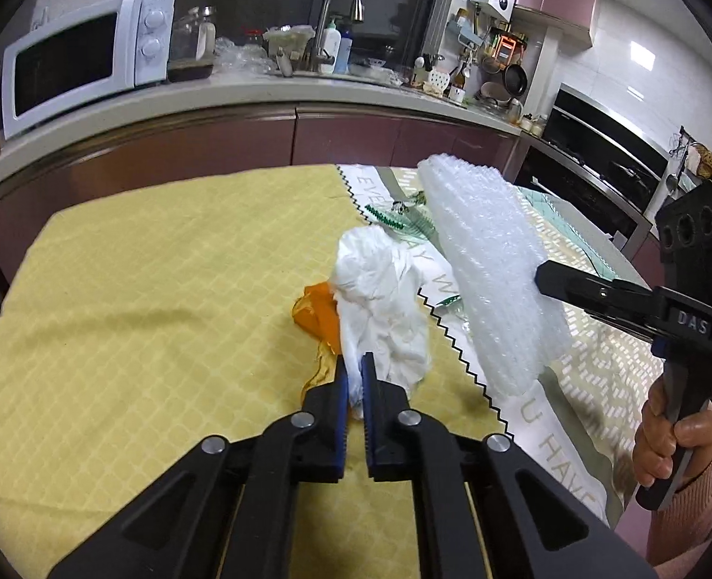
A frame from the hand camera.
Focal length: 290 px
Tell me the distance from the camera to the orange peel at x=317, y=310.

155 mm

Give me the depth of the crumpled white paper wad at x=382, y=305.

135 mm

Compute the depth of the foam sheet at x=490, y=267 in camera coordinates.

113 mm

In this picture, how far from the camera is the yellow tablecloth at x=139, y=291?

153 mm

